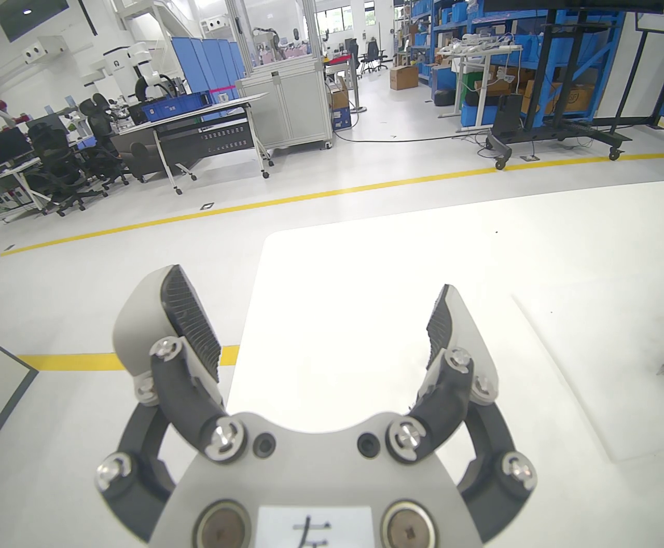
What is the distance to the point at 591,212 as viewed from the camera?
1.328 ft

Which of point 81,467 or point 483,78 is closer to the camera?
point 81,467

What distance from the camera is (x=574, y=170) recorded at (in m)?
1.70

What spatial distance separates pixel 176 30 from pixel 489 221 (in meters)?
7.99

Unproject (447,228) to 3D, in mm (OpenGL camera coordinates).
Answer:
(225, 83, -439)

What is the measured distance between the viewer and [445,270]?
372 mm

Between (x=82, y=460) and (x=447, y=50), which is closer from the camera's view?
(x=82, y=460)

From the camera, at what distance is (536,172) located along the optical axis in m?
1.77

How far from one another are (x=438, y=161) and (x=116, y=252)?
114.32 inches

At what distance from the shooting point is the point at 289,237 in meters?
0.49

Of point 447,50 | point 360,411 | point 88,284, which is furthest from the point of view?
point 447,50

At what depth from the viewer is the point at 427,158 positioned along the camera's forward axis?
7.325 feet

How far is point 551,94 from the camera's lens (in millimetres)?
2004

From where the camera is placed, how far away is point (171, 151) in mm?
2639

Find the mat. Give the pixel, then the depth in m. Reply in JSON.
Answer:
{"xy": [571, 373], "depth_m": 0.245}

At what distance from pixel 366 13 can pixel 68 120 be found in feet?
20.38

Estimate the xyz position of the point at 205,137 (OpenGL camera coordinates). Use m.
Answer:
(-1.221, 1.431, -2.533)

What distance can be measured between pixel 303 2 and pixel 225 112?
48.32 inches
